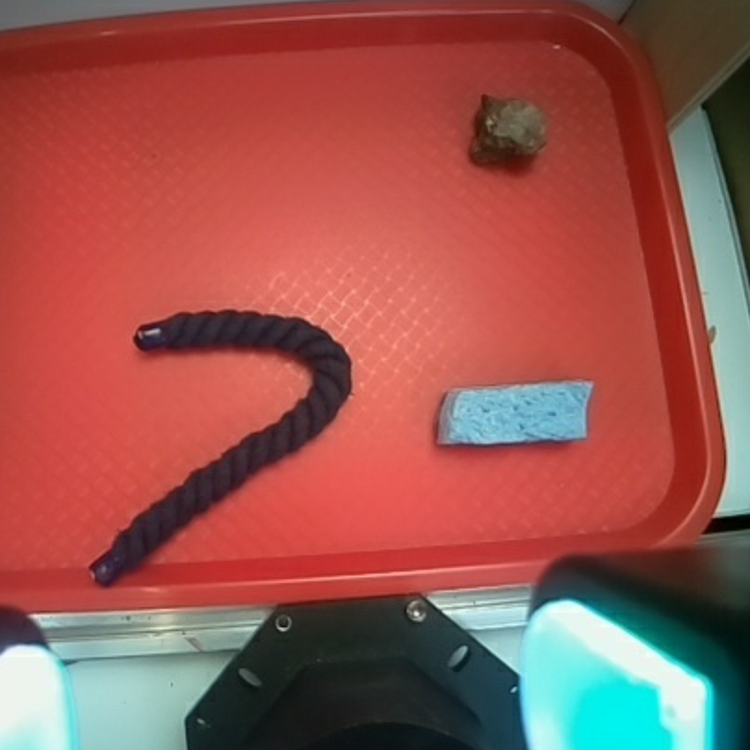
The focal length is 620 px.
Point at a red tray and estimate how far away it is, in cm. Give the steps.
Position in the image: (279, 112)
Endpoints: (258, 8), (304, 601)
Span in the image = sqrt((304 - 258)^2 + (601 - 8)^2) = 595 px
Physical span ≈ 29.8 cm
Distance = focal length * physical span / span in the image = 620 * 29.8 / 595 = 31.1 cm
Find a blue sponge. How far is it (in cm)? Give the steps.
Position in the image: (517, 416)
Endpoints: (437, 419), (587, 410)
Span in the image = sqrt((587 - 437)^2 + (419 - 410)^2) = 150 px
Physical span ≈ 7.1 cm
Distance = focal length * physical span / span in the image = 620 * 7.1 / 150 = 29.3 cm
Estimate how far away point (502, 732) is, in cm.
26.2
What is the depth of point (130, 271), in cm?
30.6
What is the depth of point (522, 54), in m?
0.321
